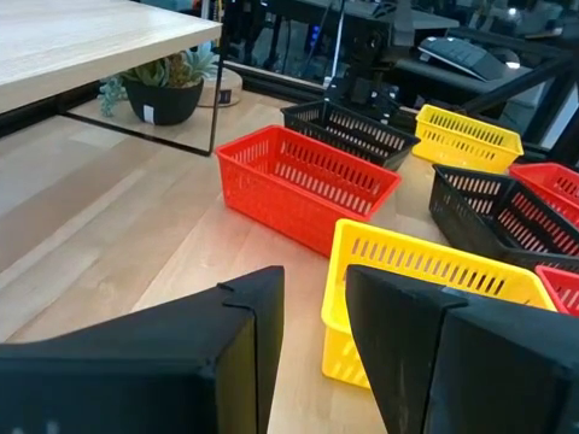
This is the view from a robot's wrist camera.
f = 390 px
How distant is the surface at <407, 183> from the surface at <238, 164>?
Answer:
283 mm
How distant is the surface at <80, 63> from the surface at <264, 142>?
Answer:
250 mm
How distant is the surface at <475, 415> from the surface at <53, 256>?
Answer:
306 mm
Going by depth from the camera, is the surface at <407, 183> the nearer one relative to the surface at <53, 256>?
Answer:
no
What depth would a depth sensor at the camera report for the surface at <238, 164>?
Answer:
352 mm
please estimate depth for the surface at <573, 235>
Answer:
390 mm
